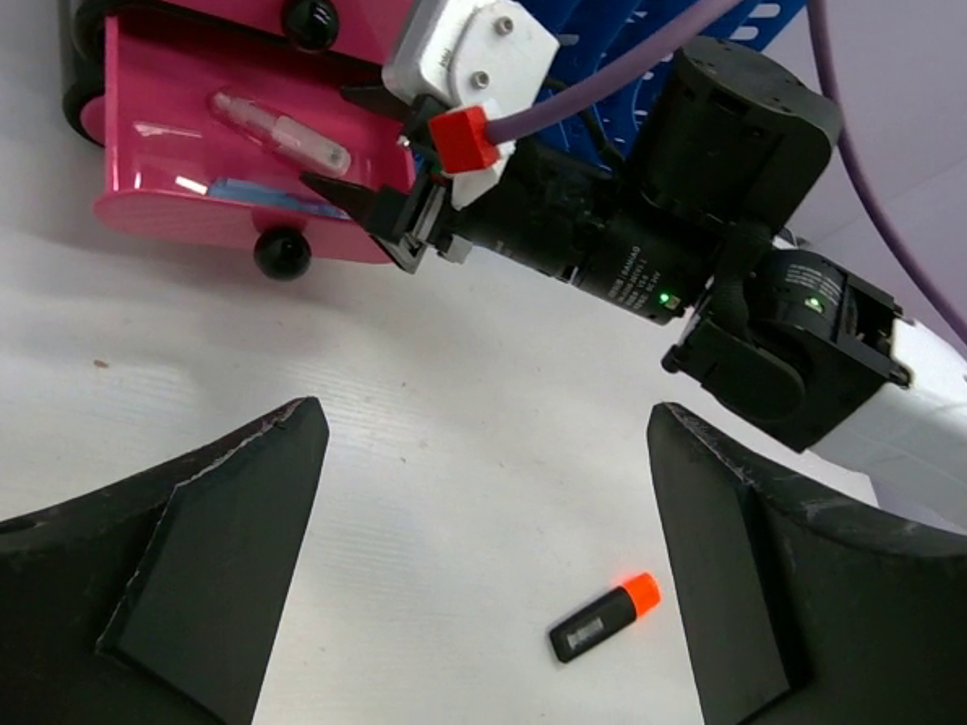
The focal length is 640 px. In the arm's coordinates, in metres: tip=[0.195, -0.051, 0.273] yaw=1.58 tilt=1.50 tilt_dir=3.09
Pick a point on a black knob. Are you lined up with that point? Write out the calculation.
Black knob: pixel (309, 15)
Where the gripper would land if lowered straight down: (193, 602)
Error right in the picture ≈ -0.053 m, after correcting for the viewing angle (in raw pixels, the point is right of the landing spot)
Error up in the picture ≈ 0.251 m
Picture right, in the arm's axes = (cos(yaw), sin(yaw)) = (cos(1.58), sin(1.58)) = (-0.009, 1.000)
Picture up, in the arm's axes = (-sin(yaw), cos(yaw)) = (-1.000, -0.009)
Move = error right * picture right + error up * picture up = -0.053 * (-0.009, 1.000) + 0.251 * (-1.000, -0.009) = (-0.251, -0.055) m
New position = tip + move = (0.195, -0.051) + (-0.251, -0.055) = (-0.056, -0.106) m
Length of the move = sqrt((-0.251)^2 + (-0.055)^2) = 0.257 m
Lined up (within 0.02 m)? 0.257 >= 0.02, so no
